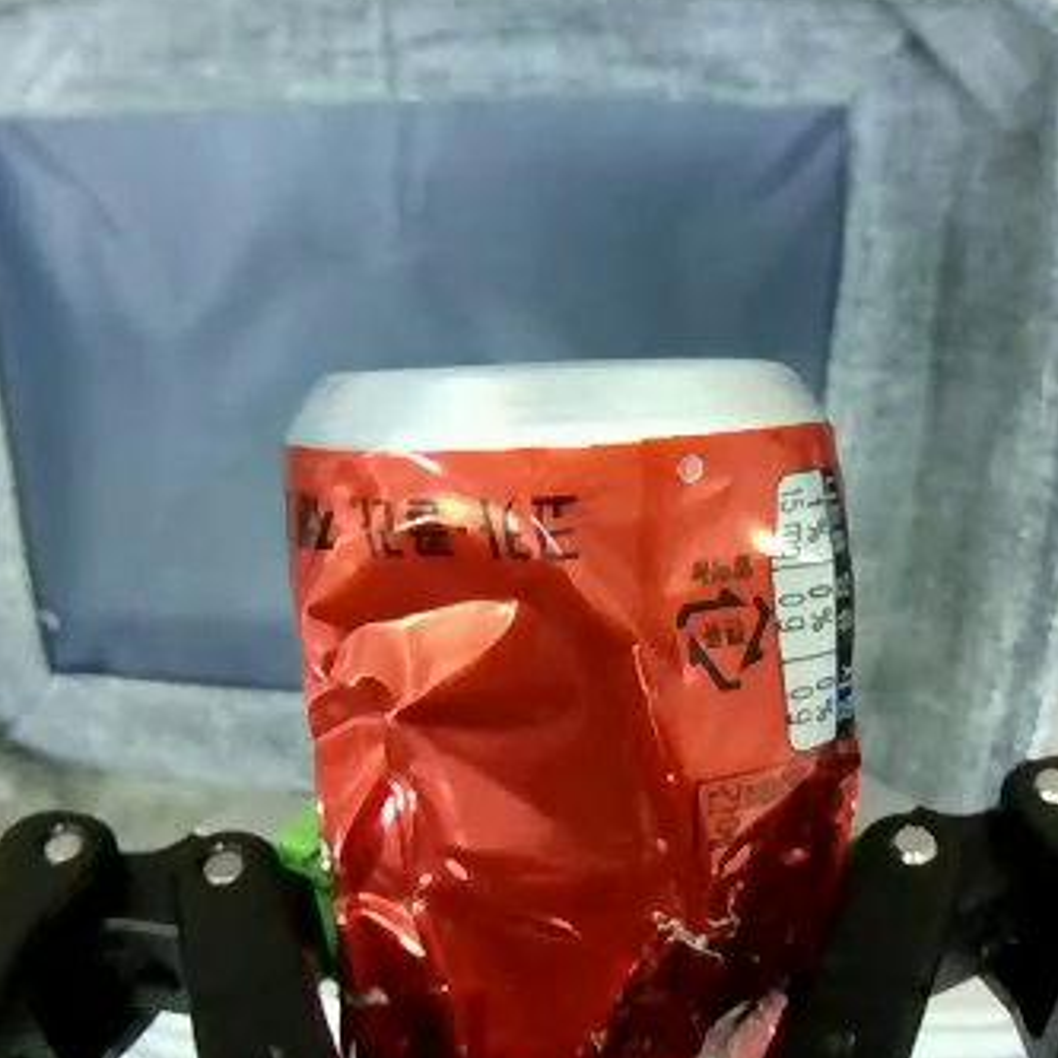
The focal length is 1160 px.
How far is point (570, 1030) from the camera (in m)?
0.090
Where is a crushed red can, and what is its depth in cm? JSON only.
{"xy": [573, 573], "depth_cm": 9.1}
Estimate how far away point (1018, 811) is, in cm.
10.2
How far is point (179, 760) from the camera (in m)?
0.318
